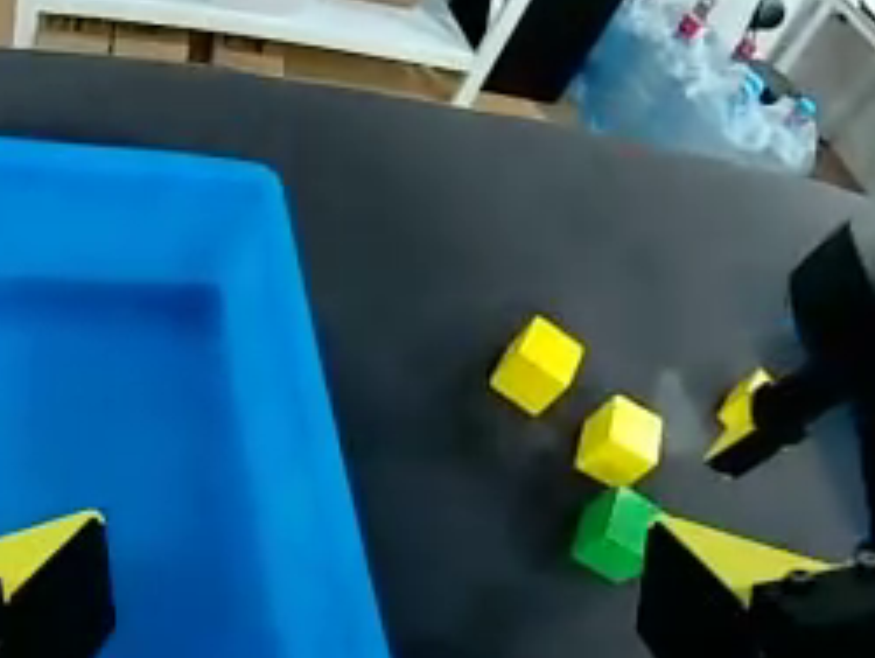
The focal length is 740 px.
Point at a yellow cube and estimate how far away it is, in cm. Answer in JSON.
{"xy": [537, 365], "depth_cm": 34.0}
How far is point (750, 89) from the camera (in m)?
1.77
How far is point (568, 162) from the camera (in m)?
0.53
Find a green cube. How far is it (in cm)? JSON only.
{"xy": [614, 523], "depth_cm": 29.4}
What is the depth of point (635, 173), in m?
0.56
